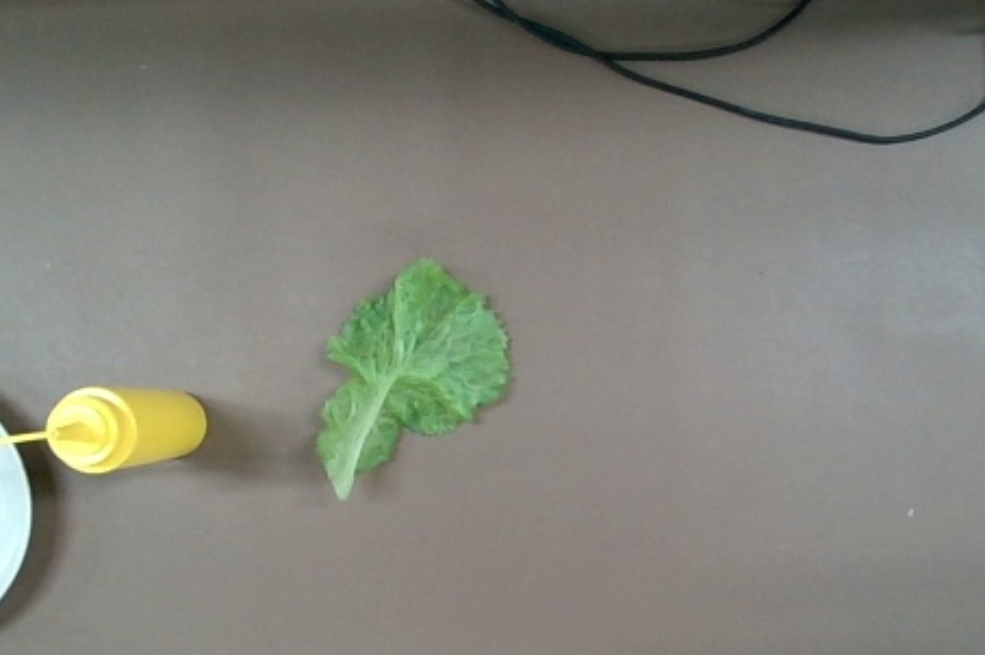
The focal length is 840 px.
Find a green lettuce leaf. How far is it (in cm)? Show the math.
Pixel: (426, 348)
Edges: (324, 415), (491, 310)
Size in the image = sqrt((491 - 324)^2 + (415 - 310)^2) = 197 px
Actual size: about 13.9 cm
Depth = focal length * actual size / size in the image = 840 * 13.9 / 197 = 59.3 cm
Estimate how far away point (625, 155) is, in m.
0.608
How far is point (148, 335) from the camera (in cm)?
60.0
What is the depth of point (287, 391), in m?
0.605
